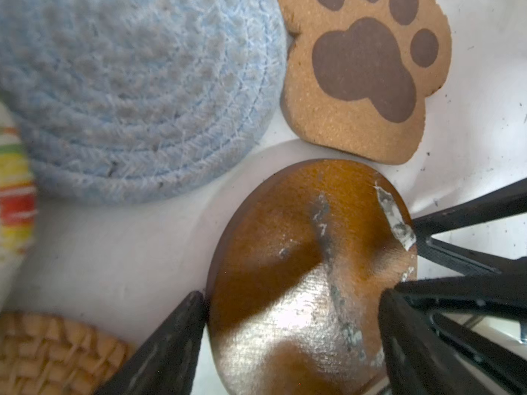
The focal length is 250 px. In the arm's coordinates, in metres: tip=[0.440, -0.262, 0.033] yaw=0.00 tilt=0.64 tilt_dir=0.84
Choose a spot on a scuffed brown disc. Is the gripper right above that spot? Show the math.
Scuffed brown disc: pixel (309, 258)
Where the gripper would land: (284, 299)
Gap right in the picture ≈ 0.011 m
Gap up in the picture ≈ 0.014 m
Picture right, in the arm's axes = (cos(yaw), sin(yaw)) = (cos(0.00), sin(0.00)) = (1.000, 0.000)
Picture up, in the arm's axes = (-sin(yaw), cos(yaw)) = (0.000, 1.000)
Move = gap right × picture right + gap up × picture up = 0.011 × (1.000, 0.000) + 0.014 × (0.000, 1.000) = (0.011, 0.014) m
Target = tip + move = (0.440, -0.262) + (0.011, 0.014) = (0.451, -0.248) m
Distance to move = √(0.011² + 0.014²) = 0.018 m
Lined up (within 0.02 m)? 0.018 < 0.02, so yes
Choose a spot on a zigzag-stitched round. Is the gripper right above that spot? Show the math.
Zigzag-stitched round: pixel (126, 45)
Where the gripper would land: (284, 299)
Gap right in the picture ≈ -0.053 m
Gap up in the picture ≈ 0.086 m
Picture right, in the arm's axes = (cos(yaw), sin(yaw)) = (cos(0.00), sin(0.00)) = (1.000, 0.000)
Picture up, in the arm's axes = (-sin(yaw), cos(yaw)) = (0.000, 1.000)
Move = gap right × picture right + gap up × picture up = -0.053 × (1.000, 0.000) + 0.086 × (0.000, 1.000) = (-0.053, 0.086) m
Target = tip + move = (0.440, -0.262) + (-0.053, 0.086) = (0.387, -0.176) m
Distance to move = √((-0.053)² + 0.086²) = 0.101 m
Lined up (within 0.02 m)? 0.101 ≥ 0.02, so no
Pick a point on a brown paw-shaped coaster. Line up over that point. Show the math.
Brown paw-shaped coaster: pixel (368, 59)
Where the gripper would land: (284, 299)
Gap right in the picture ≈ 0.049 m
Gap up in the picture ≈ 0.099 m
Picture right, in the arm's axes = (cos(yaw), sin(yaw)) = (cos(0.00), sin(0.00)) = (1.000, 0.000)
Picture up, in the arm's axes = (-sin(yaw), cos(yaw)) = (0.000, 1.000)
Move = gap right × picture right + gap up × picture up = 0.049 × (1.000, 0.000) + 0.099 × (0.000, 1.000) = (0.049, 0.099) m
Target = tip + move = (0.440, -0.262) + (0.049, 0.099) = (0.489, -0.163) m
Distance to move = √(0.049² + 0.099²) = 0.110 m
Already lined up (within 0.02 m)? 0.110 ≥ 0.02, so no
